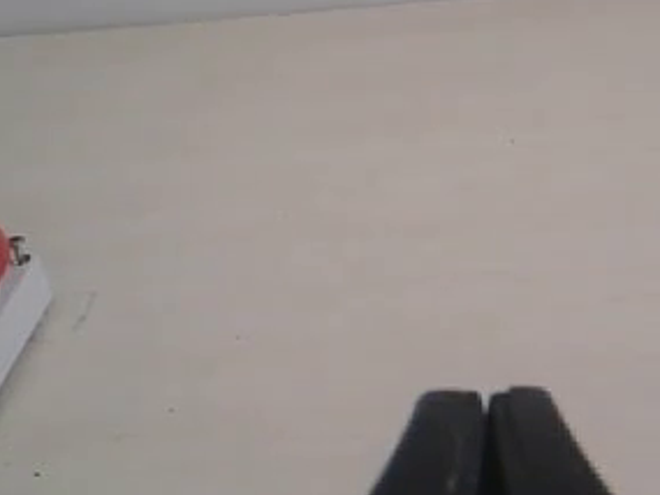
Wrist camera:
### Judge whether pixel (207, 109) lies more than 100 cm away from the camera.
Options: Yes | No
No

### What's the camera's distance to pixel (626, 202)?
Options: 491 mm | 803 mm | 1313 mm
491 mm

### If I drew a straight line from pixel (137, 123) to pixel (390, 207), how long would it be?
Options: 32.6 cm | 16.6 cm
16.6 cm

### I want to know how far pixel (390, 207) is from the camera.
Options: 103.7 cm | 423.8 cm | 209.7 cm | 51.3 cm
51.3 cm

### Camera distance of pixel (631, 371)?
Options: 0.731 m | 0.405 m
0.405 m

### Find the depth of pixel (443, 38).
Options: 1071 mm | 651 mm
651 mm

